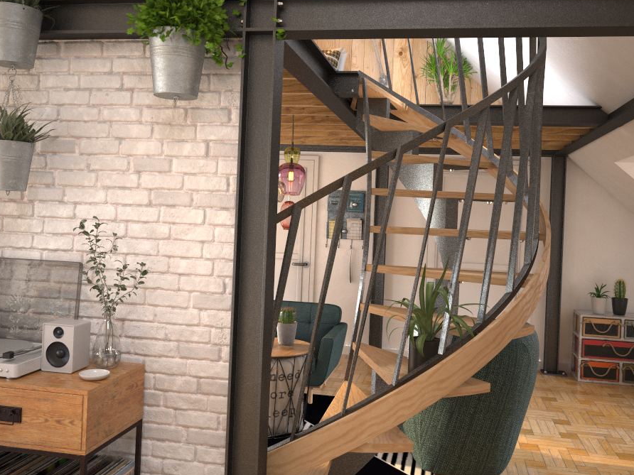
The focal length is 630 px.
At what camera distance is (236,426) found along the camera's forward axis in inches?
103

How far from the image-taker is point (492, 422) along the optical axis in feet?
12.6

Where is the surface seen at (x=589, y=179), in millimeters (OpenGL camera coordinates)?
(2970, 627, -6760)

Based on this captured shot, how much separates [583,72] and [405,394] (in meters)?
2.73

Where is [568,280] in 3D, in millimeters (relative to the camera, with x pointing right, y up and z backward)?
(2758, -474, -6841)

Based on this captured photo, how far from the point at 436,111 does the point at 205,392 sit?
301 centimetres

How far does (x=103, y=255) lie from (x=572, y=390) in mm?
5084

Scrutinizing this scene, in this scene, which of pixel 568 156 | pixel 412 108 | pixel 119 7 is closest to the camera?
pixel 119 7

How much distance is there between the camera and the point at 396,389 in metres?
2.71

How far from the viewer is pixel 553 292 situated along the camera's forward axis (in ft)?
22.3

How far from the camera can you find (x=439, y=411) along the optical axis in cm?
388

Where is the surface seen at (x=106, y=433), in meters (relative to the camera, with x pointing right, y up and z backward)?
(-0.80, -0.74, -2.43)

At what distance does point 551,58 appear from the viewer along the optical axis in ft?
14.5

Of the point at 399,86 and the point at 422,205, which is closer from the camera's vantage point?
the point at 422,205

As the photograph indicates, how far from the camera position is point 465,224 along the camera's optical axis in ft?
9.29

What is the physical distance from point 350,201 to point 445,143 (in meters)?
4.51

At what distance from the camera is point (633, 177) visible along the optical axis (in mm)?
5509

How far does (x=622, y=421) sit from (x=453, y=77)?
3622 mm

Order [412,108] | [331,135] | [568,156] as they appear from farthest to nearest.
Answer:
[568,156]
[331,135]
[412,108]

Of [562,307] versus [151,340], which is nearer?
[151,340]

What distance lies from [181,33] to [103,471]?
5.77ft

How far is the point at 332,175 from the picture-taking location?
24.1ft

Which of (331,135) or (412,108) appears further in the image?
(331,135)
